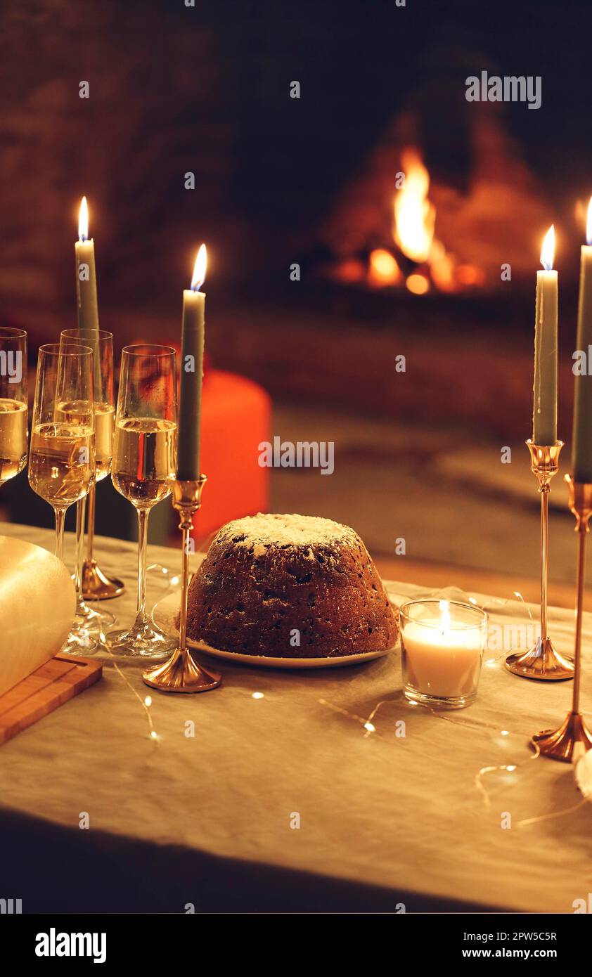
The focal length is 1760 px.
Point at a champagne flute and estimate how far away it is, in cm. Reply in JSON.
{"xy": [145, 467], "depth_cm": 130.6}
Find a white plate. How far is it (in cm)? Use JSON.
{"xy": [264, 661], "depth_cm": 129.2}
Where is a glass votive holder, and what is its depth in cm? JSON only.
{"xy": [441, 651], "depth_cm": 124.4}
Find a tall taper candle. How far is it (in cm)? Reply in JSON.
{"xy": [190, 373], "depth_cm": 121.1}
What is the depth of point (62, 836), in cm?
110.4
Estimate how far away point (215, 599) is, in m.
1.311
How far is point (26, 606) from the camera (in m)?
1.213
